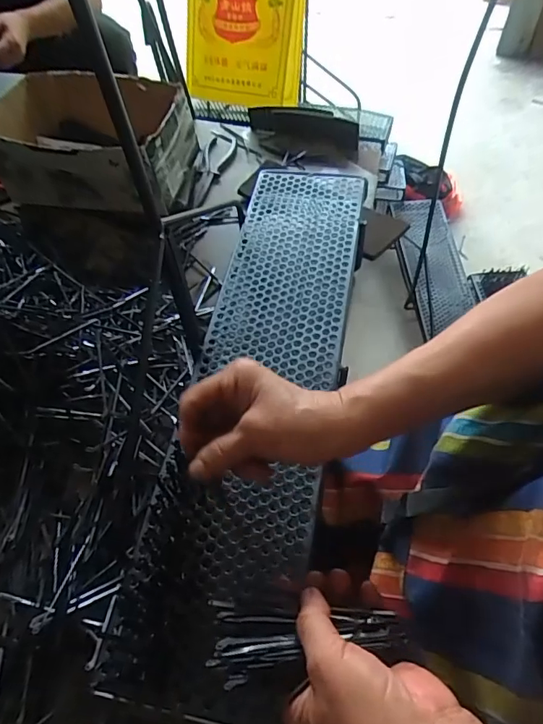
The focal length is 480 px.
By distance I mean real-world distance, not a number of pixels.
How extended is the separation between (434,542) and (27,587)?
37.2 centimetres

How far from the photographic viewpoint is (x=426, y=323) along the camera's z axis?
3.843ft

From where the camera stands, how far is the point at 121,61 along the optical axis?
131.0 cm

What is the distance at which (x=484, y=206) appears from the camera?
1534 millimetres

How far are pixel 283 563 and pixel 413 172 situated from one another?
130.3 cm

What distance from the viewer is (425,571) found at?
0.379 metres

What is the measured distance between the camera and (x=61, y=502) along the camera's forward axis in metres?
0.497

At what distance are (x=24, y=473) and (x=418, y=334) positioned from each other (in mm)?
1015

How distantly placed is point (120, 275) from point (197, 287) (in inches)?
4.55

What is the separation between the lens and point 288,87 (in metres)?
1.211

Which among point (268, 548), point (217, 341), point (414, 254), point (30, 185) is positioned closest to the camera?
point (268, 548)

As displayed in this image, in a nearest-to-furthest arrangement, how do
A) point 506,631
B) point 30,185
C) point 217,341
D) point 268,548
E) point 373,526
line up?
point 506,631
point 268,548
point 373,526
point 217,341
point 30,185

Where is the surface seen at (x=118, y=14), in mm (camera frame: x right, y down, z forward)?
(-398, -899, 1263)

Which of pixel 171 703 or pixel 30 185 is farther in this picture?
pixel 30 185

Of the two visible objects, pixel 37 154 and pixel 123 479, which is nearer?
pixel 123 479

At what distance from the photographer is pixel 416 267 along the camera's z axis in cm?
119.0

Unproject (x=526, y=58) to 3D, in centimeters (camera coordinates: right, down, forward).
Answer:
(99.4, -118.6, 193.0)

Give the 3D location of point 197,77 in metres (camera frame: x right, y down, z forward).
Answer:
(-0.186, -0.715, 1.224)

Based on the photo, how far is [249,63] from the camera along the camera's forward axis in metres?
1.155

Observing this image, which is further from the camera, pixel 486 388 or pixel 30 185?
pixel 30 185

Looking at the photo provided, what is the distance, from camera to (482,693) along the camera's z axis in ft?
0.990

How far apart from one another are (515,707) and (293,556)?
167mm

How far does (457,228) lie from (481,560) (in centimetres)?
130.3
